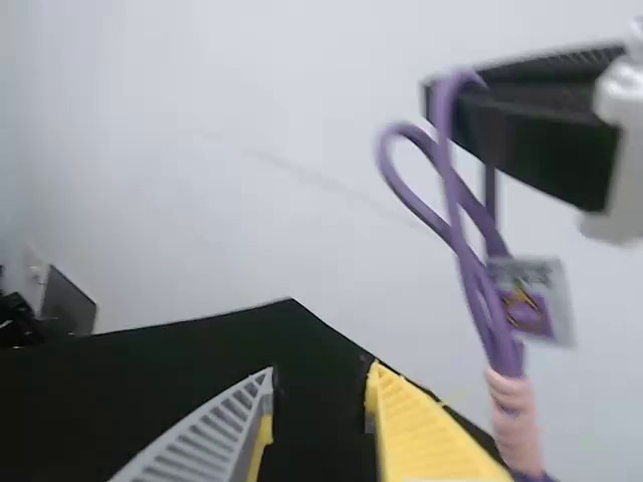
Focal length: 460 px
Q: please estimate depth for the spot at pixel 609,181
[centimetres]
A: 11.6 centimetres
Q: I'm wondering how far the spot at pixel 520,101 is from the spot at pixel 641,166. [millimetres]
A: 36 millimetres
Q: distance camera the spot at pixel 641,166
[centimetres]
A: 10.8 centimetres
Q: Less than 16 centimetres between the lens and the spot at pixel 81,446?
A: nope
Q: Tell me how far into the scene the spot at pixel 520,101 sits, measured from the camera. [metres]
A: 0.129 metres
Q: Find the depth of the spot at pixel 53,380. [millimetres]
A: 393 millimetres
